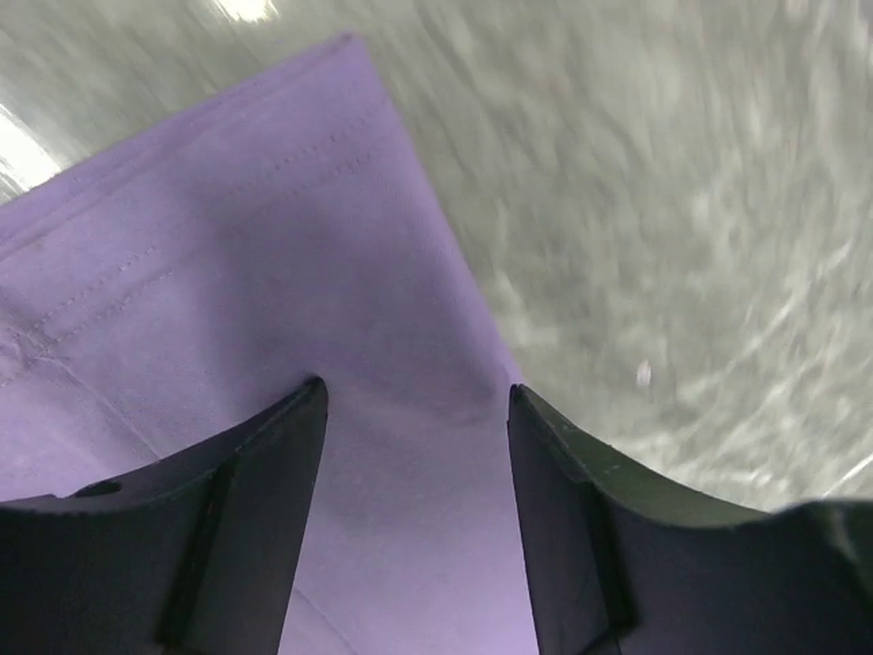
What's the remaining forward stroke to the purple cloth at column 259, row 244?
1.7 cm
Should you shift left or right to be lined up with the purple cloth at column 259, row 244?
Left
